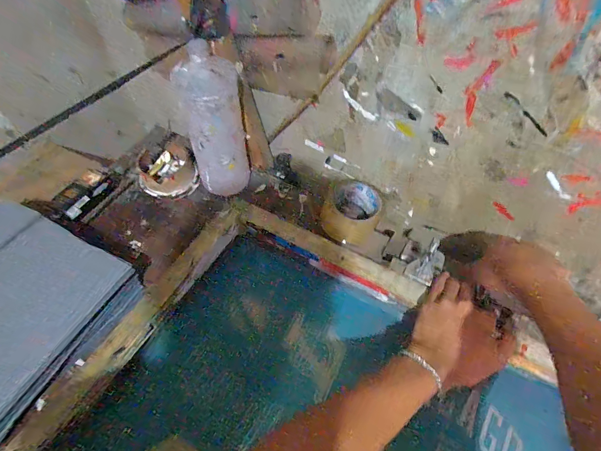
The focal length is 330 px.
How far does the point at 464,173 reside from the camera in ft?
1.43

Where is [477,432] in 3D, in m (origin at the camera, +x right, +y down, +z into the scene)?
(0.198, 0.232, 0.375)

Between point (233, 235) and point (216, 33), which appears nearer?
point (216, 33)

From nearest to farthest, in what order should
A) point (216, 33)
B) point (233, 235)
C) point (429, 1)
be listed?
point (429, 1), point (216, 33), point (233, 235)

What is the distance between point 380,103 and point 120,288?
40.7 cm

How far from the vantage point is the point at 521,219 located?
44.0 centimetres

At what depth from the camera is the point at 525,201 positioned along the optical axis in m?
0.42

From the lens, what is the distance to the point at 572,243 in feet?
1.39

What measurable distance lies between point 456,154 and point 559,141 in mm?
103

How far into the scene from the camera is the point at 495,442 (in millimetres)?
371

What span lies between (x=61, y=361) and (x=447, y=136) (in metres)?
0.52

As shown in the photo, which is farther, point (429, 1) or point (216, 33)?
point (216, 33)

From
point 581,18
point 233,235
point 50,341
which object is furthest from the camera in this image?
point 233,235

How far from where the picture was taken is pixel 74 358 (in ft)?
1.31

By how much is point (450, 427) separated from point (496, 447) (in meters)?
0.05

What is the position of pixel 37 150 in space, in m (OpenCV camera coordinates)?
(-0.285, -0.082, 0.363)

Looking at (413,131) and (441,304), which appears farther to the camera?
(413,131)

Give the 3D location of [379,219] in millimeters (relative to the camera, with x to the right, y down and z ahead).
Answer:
(122, -10, 519)

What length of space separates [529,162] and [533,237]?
4.68 inches

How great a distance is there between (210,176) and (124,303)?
21.0cm

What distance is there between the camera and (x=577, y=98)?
1.024 ft

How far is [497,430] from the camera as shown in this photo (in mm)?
377

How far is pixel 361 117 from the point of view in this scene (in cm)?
45.7
